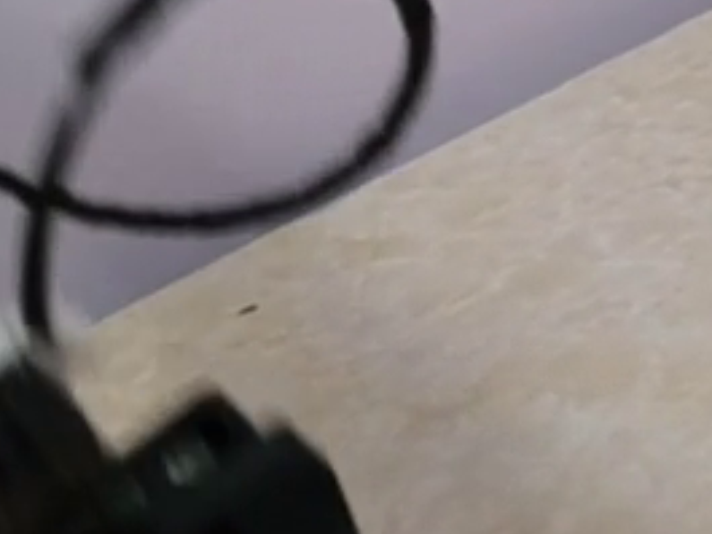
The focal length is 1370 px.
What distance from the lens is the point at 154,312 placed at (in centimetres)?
83.9

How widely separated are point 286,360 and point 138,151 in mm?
226

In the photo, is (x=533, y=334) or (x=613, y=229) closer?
(x=533, y=334)

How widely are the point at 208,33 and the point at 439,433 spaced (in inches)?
14.44

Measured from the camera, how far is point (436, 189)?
835 millimetres

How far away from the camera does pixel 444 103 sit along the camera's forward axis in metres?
0.94

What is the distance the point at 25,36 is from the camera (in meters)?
0.83

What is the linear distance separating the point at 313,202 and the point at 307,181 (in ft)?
0.05

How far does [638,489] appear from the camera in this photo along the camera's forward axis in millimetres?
520

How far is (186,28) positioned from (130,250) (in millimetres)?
149

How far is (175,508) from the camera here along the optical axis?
265 mm

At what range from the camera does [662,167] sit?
744 millimetres

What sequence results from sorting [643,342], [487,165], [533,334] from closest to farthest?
[643,342]
[533,334]
[487,165]

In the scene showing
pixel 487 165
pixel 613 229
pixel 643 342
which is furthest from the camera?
pixel 487 165

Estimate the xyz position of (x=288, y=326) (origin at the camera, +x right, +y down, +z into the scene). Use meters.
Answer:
(-0.037, 0.032, 0.754)

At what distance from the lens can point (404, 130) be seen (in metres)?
0.94

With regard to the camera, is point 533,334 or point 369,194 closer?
point 533,334

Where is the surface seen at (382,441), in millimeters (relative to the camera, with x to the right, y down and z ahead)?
(12, 79, 620)

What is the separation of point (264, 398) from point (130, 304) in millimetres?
195

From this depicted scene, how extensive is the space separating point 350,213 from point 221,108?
0.11 metres

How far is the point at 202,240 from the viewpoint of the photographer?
2.993ft

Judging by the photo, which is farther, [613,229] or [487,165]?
[487,165]

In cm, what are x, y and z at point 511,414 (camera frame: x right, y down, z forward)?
(6.8, 6.5, 59.8)
